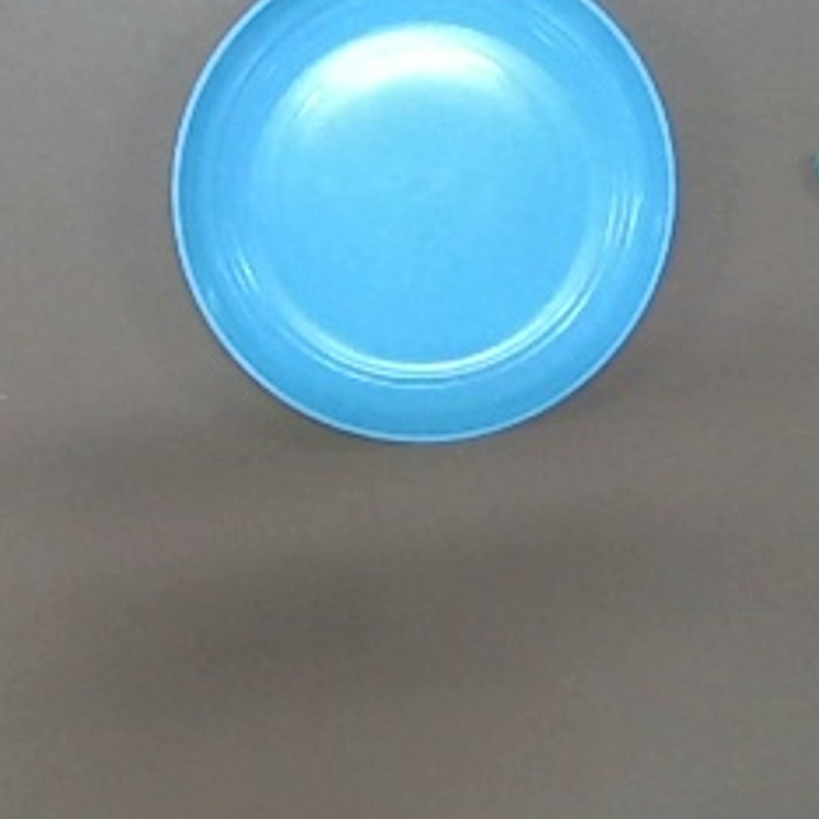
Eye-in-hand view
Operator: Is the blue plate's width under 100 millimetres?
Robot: no
